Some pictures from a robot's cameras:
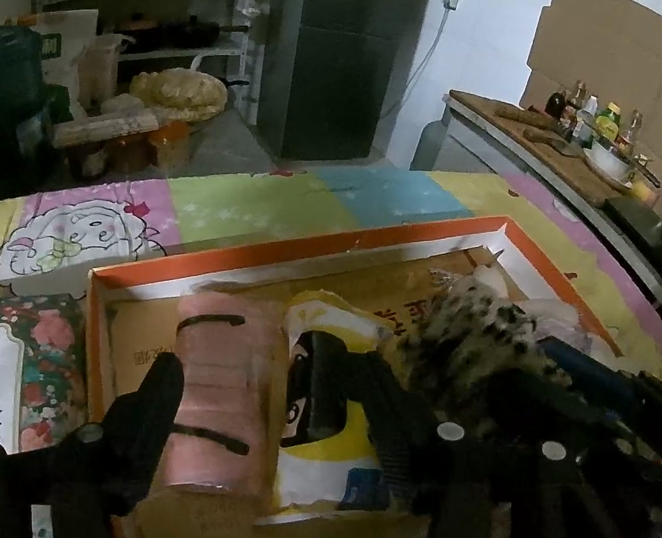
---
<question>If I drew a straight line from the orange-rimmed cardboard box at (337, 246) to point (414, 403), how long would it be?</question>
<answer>0.132 metres.</answer>
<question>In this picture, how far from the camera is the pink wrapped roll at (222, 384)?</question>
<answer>0.139 metres.</answer>
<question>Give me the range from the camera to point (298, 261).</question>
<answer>0.206 metres.</answer>
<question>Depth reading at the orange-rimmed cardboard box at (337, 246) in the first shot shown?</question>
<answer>0.213 metres.</answer>
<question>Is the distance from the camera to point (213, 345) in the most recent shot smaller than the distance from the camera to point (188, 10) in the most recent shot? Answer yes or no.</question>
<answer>Yes.</answer>
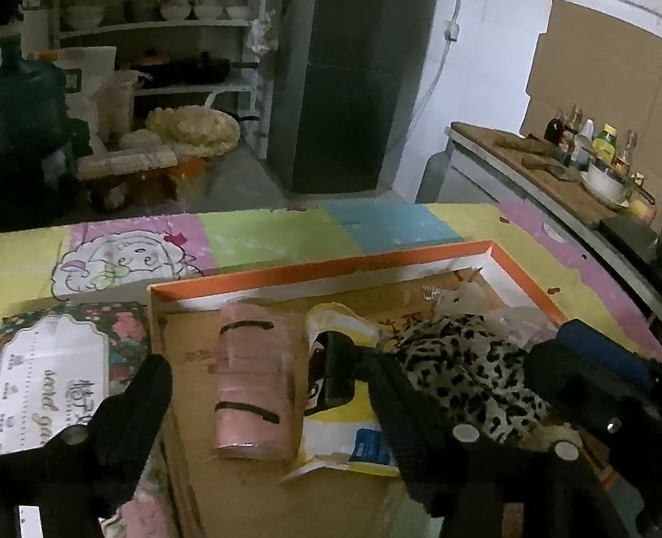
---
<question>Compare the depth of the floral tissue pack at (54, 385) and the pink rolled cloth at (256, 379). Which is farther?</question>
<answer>The pink rolled cloth.</answer>
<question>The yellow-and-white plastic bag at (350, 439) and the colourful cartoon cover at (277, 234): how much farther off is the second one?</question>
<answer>0.175 metres.</answer>
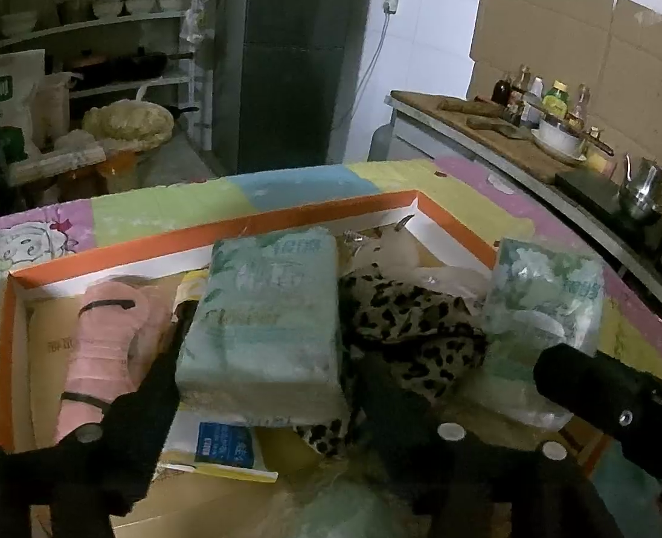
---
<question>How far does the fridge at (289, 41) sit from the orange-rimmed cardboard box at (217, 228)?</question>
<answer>1.717 metres.</answer>
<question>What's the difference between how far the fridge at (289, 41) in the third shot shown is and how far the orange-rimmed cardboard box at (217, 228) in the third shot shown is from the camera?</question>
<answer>1.334 metres.</answer>
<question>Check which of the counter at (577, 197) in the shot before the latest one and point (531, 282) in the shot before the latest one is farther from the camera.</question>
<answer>The counter at (577, 197) in the shot before the latest one.</answer>
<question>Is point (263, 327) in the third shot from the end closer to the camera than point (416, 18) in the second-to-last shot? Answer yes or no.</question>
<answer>Yes.</answer>
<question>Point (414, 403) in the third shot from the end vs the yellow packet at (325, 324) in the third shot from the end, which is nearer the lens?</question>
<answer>Point (414, 403) in the third shot from the end.</answer>
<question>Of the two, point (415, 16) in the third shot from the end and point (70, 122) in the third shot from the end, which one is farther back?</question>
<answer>Point (415, 16) in the third shot from the end.</answer>
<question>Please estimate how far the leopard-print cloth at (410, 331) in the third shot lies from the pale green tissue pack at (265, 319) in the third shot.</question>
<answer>0.052 metres.</answer>
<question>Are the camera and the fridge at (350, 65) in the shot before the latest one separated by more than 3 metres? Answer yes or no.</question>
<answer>No.</answer>
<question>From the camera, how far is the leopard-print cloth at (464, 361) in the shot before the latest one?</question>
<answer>0.170 metres.</answer>
